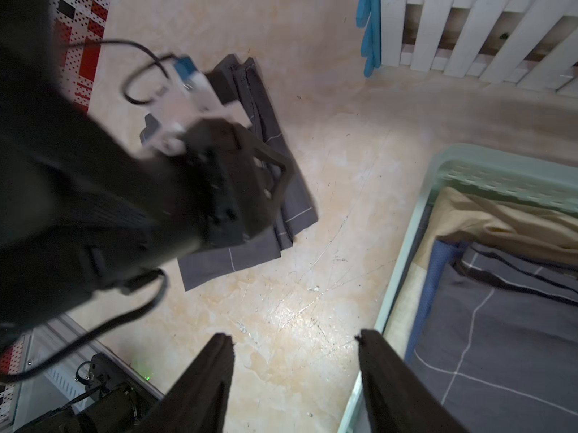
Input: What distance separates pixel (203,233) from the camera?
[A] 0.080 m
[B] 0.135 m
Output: B
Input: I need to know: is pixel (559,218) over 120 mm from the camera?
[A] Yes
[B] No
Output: A
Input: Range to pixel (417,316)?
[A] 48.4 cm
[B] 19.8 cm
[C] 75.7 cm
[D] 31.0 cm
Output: B
